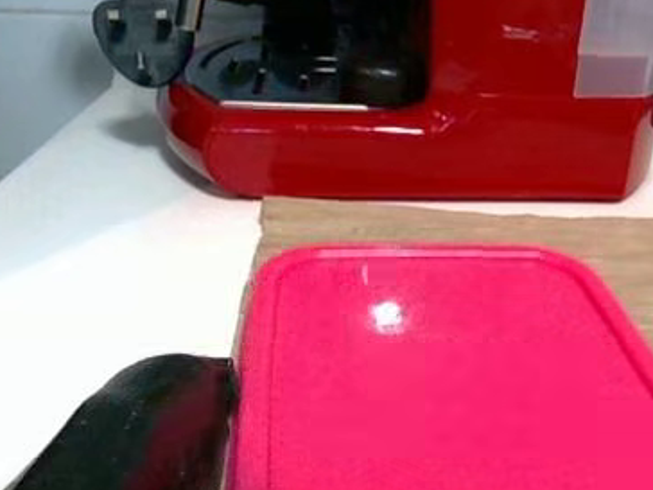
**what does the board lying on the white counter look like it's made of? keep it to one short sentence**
it looks like it's made of wood.

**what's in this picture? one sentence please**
a bright pink plastic lid or container sits on a wooden-looking board on a white counter, with a shiny red machine and a black plug behind it and a dark gripper finger at the lower left.

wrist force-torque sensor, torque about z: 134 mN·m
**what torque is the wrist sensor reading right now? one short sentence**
the wrist sensor reads 134 mN·m about z.

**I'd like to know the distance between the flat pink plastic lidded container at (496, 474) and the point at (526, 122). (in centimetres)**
25.8 cm

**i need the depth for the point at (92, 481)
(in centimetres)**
6.8 cm

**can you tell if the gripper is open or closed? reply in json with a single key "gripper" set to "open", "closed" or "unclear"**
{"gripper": "unclear"}

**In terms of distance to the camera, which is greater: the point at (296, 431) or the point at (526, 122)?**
the point at (526, 122)

